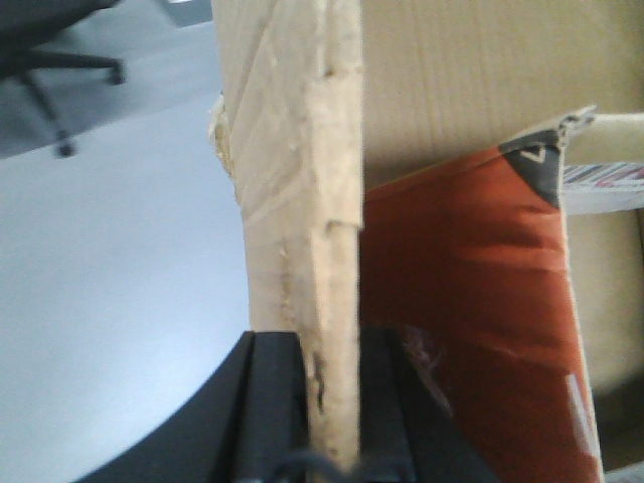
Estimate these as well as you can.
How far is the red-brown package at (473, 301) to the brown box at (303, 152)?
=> approximately 87mm
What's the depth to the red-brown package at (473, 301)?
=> approximately 155mm
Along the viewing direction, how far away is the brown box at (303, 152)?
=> approximately 97mm
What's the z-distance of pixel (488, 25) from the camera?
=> approximately 308mm
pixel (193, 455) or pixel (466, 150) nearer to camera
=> pixel (193, 455)
